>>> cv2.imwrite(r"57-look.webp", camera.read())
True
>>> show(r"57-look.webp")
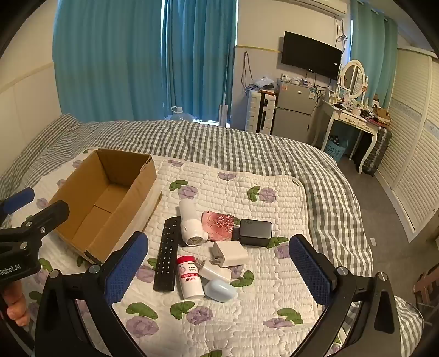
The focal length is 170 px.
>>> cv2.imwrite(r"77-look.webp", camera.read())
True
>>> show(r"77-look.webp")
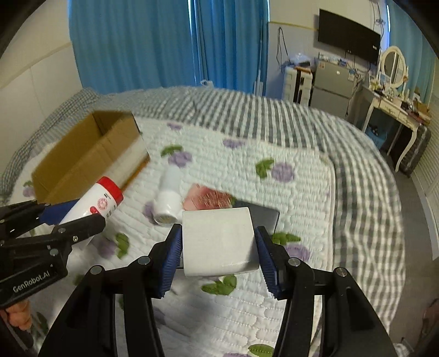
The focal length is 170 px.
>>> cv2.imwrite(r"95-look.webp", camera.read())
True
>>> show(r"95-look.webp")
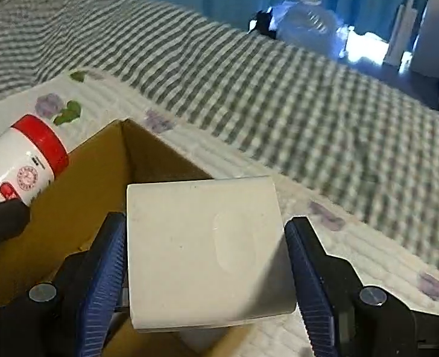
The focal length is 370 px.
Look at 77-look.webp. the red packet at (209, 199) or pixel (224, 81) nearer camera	the red packet at (209, 199)
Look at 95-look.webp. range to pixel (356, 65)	194 centimeters
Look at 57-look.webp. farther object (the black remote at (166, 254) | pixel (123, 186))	pixel (123, 186)
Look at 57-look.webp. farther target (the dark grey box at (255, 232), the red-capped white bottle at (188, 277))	the dark grey box
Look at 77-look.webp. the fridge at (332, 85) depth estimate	110 centimeters
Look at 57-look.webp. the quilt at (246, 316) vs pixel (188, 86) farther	pixel (188, 86)
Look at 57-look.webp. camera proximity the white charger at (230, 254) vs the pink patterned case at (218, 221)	the white charger
